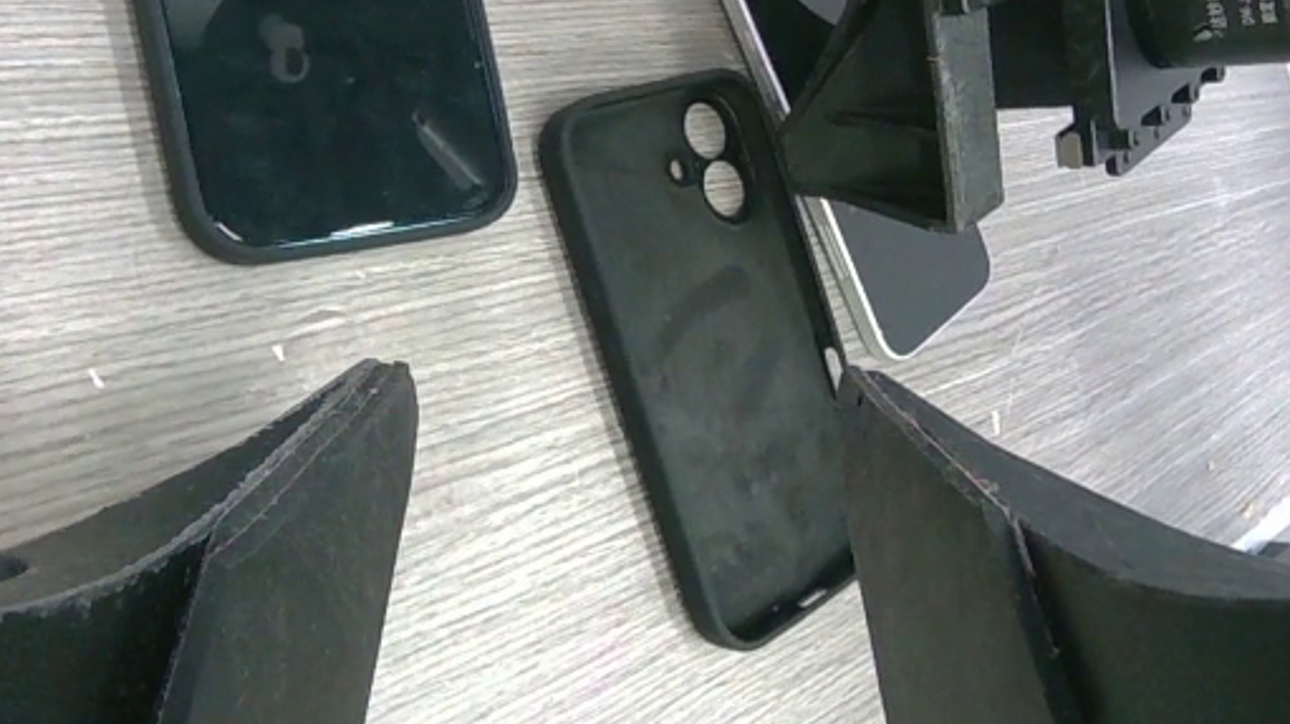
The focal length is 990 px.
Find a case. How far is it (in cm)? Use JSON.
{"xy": [708, 399], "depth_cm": 27.0}
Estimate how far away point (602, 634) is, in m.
0.243
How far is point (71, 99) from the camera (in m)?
0.190
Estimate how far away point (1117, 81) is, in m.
0.224
